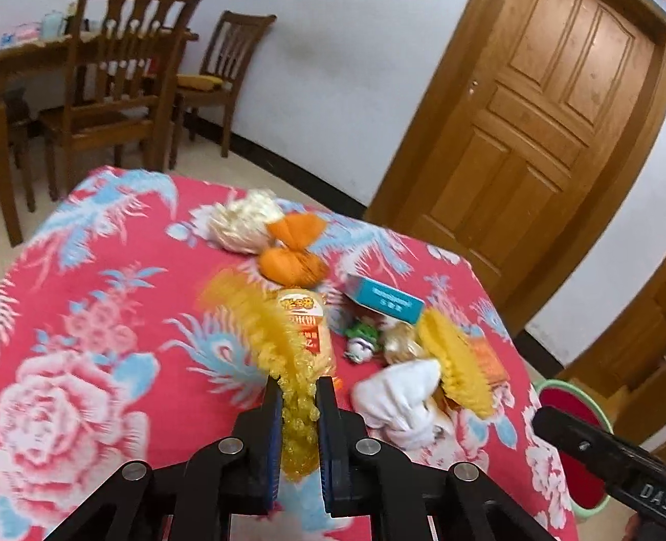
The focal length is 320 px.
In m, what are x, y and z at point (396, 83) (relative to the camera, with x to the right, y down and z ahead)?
(0.306, -0.869, 1.257)

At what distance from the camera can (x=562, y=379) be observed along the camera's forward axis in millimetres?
1283

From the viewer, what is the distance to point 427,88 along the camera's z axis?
3.897 feet

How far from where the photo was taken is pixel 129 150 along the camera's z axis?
57.49 inches

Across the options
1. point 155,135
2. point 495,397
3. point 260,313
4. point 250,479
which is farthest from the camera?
point 155,135

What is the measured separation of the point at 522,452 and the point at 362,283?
240mm

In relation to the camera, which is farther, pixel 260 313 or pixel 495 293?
pixel 495 293

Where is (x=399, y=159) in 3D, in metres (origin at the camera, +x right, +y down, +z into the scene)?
(0.312, -0.517, 1.388)

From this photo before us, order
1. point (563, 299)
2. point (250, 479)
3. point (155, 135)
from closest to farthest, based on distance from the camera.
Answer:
point (250, 479) → point (155, 135) → point (563, 299)

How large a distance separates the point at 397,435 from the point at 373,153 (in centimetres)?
145.3

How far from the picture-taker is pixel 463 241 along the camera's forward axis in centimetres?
158.5

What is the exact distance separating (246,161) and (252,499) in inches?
76.83

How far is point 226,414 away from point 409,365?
0.395 ft

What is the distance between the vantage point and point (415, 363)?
0.194 m

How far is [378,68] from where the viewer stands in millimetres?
1263

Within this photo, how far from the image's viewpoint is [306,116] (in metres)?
1.540

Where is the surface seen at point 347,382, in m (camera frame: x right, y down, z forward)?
(0.012, 0.084, 0.229)

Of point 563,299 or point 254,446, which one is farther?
point 563,299

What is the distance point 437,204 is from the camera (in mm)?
1590

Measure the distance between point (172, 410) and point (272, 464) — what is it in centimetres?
12.6

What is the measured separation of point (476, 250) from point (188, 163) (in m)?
1.632

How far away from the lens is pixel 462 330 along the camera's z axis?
0.344m

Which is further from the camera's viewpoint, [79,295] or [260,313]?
[79,295]
